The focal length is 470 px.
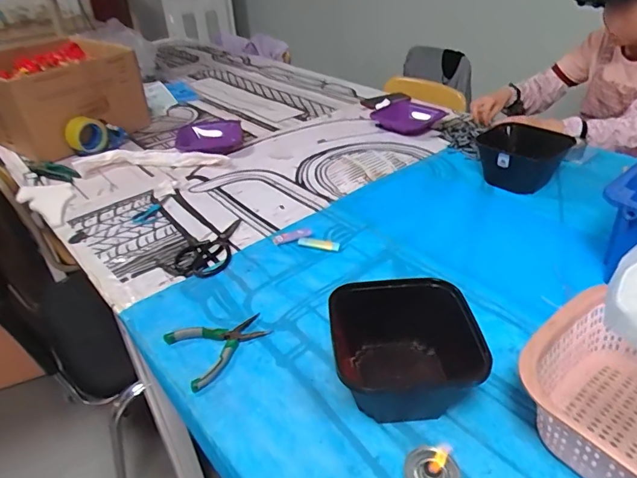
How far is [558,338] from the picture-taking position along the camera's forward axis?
0.573 m

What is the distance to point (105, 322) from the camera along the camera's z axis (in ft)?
5.621

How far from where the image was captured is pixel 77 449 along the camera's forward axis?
4.959ft

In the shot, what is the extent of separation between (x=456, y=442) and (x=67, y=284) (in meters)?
1.526

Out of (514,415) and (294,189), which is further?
(294,189)

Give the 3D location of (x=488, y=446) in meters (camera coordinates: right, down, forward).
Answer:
(0.207, 0.253, 0.569)

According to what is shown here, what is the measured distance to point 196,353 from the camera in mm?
728

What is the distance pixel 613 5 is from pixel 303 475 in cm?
143.6

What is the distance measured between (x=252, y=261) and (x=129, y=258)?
0.272m

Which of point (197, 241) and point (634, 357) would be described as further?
point (197, 241)

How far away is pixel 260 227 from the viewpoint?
1038 mm

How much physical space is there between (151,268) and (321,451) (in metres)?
0.537

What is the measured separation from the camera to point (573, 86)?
162.6 centimetres

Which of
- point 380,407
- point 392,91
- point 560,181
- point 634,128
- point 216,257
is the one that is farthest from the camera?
point 392,91

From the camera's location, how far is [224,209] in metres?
1.115

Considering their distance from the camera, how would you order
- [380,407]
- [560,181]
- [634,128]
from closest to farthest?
[380,407] → [560,181] → [634,128]

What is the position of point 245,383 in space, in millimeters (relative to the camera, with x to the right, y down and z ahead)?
(-104, 207, 669)

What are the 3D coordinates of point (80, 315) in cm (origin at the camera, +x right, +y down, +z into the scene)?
(-85.8, 27.5, 168.1)

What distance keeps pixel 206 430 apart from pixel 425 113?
125.6 centimetres

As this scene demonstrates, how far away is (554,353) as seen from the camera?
22.29 inches

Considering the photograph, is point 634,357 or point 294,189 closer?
point 634,357

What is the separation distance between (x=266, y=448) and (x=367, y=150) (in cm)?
102.3

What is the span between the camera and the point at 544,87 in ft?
5.284
